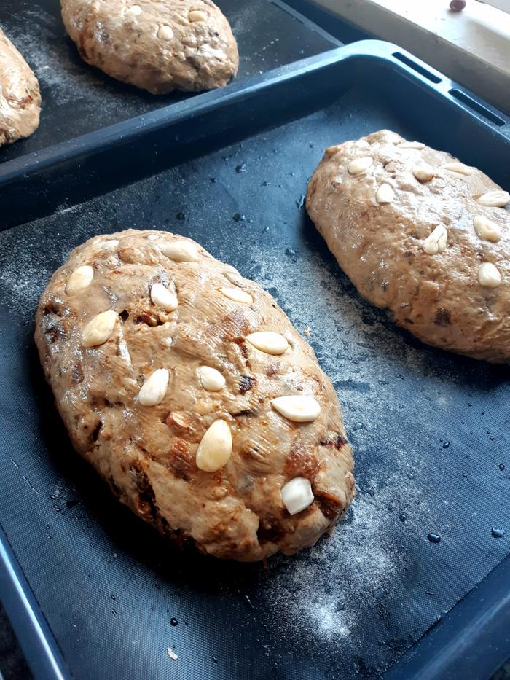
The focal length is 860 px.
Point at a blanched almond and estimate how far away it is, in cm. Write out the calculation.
Pixel: (215, 447)
Edges: (205, 471), (224, 420)
Size in the image = sqrt((224 - 205)^2 + (471 - 420)^2) = 54 px
True size: about 2.1 cm
Depth = focal length * true size / size in the image = 860 * 2.1 / 54 = 33.4 cm
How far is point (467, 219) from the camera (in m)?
0.42
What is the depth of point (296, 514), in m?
0.34
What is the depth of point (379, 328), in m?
0.44
